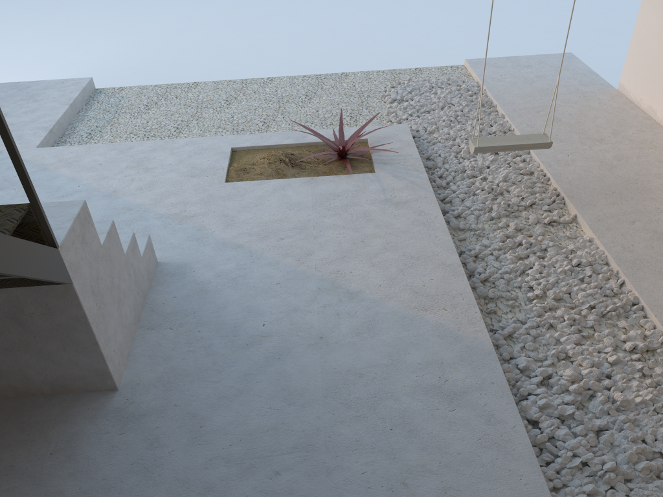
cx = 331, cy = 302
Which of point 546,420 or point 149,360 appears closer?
point 546,420

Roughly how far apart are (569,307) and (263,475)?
1743mm

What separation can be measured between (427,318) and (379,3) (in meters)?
9.56

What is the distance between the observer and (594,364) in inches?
99.5

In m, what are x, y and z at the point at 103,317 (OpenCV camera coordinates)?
(-0.93, 0.06, 2.34)

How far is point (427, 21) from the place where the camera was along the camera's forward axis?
943cm

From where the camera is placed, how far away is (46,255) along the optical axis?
1.88 meters

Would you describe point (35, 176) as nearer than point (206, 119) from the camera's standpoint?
Yes

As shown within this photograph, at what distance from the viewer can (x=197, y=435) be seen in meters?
2.24

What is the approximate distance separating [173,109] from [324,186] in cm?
225

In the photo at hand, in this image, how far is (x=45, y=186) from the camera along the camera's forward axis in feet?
12.8

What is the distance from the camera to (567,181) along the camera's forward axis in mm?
3756

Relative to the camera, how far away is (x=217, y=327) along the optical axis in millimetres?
2723

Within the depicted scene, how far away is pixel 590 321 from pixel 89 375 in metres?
2.30

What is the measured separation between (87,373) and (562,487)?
1926 millimetres

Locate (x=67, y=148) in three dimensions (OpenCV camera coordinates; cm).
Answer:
(-202, -118, 437)

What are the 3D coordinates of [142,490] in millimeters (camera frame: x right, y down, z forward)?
(-683, 680, 2063)

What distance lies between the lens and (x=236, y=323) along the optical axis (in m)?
2.74

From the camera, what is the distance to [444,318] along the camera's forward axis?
2699 millimetres

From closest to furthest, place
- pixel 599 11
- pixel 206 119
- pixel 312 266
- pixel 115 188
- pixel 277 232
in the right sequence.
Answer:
1. pixel 312 266
2. pixel 277 232
3. pixel 115 188
4. pixel 206 119
5. pixel 599 11

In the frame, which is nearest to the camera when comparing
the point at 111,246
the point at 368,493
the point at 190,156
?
the point at 368,493

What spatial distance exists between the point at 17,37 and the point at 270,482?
1063 centimetres
